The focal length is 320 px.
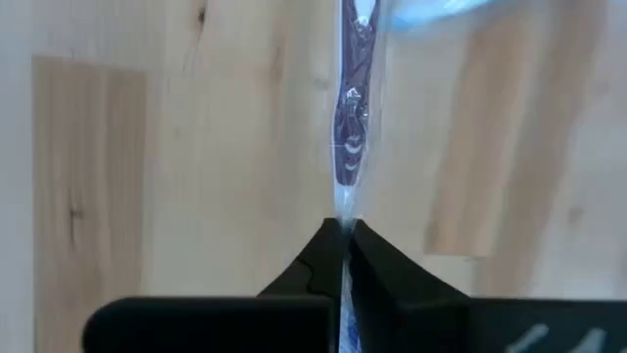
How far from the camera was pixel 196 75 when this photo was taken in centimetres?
12.6

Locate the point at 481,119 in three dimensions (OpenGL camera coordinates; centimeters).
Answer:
(8.6, 3.0, -16.1)

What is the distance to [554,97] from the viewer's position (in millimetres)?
169

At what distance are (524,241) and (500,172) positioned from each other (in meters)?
0.048

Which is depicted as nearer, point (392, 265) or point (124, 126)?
point (392, 265)

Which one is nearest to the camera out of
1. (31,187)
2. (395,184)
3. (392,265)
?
(392,265)

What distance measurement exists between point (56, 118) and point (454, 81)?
16.9 centimetres

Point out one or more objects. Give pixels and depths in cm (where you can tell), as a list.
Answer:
- wooden table (147, 176): 12.9 cm
- thin wrapped toothbrush (354, 127)

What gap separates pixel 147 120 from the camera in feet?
0.409

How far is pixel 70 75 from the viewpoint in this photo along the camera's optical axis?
11.6 centimetres

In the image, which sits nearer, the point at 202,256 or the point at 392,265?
the point at 392,265

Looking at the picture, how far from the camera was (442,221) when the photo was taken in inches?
6.59

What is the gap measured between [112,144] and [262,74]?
0.065 m

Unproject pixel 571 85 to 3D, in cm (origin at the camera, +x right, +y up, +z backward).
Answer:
(14.0, 5.0, -17.1)

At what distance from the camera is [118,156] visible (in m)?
0.124

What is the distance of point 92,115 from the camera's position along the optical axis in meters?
0.120

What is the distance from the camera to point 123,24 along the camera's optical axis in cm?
11.7

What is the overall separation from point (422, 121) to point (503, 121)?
47 millimetres
